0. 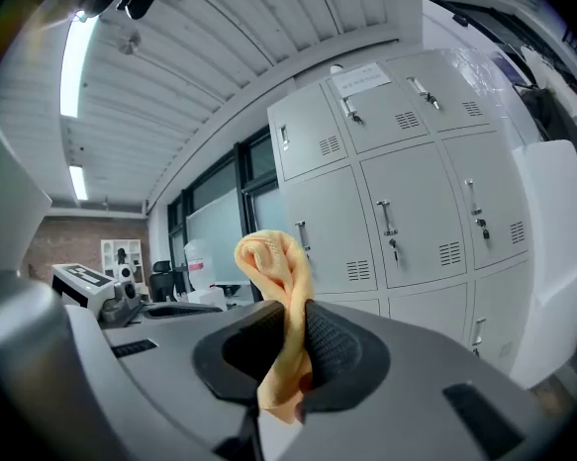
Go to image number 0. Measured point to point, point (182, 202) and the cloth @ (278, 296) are 3311 millimetres apart.
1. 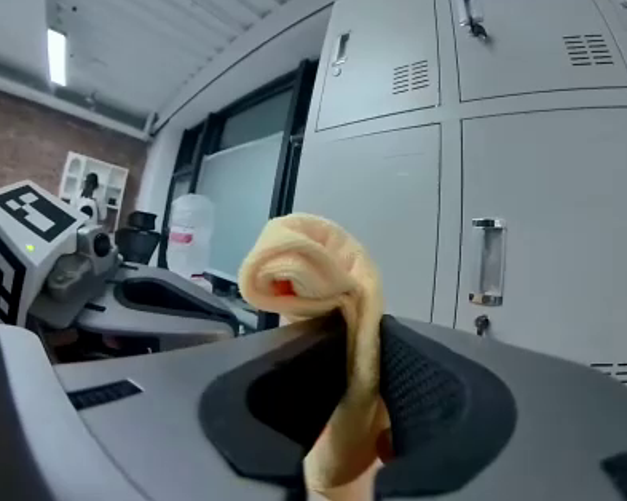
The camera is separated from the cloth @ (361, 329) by 104 millimetres.
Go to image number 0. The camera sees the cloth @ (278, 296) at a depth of 102 millimetres.
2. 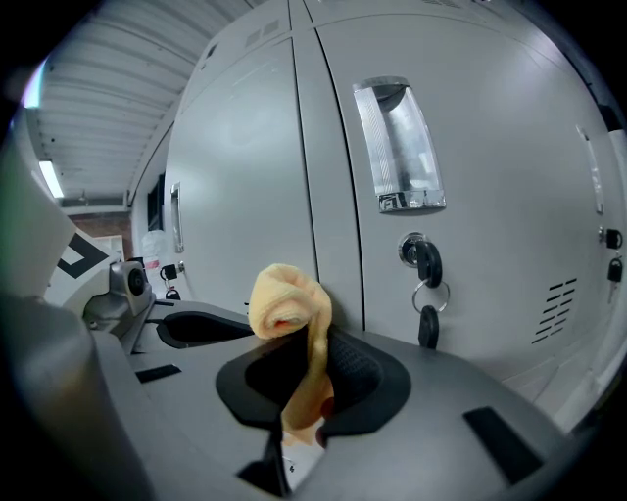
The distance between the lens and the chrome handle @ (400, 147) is 75 millimetres.
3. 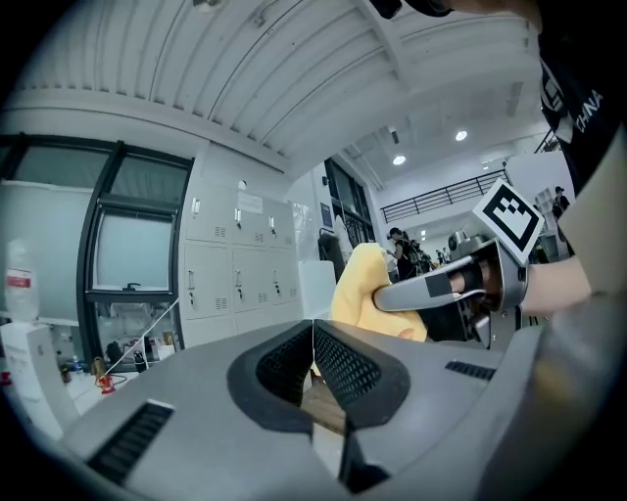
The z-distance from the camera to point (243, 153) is 1652 millimetres.
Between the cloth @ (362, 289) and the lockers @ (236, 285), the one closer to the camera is the cloth.
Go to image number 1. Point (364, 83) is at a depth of 382 millimetres.
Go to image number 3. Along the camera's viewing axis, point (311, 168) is 2025 millimetres out.
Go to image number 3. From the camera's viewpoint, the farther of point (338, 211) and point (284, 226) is point (338, 211).
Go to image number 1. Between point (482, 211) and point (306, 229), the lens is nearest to point (306, 229).
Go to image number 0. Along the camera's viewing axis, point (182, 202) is 2597 millimetres out.
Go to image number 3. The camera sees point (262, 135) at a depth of 1630 millimetres.
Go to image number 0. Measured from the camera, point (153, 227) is 2957 millimetres away.
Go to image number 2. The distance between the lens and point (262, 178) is 112 millimetres.
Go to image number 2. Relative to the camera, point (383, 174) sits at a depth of 81 millimetres.
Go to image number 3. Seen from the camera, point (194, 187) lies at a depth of 781 millimetres.
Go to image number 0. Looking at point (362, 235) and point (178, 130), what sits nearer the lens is point (362, 235).
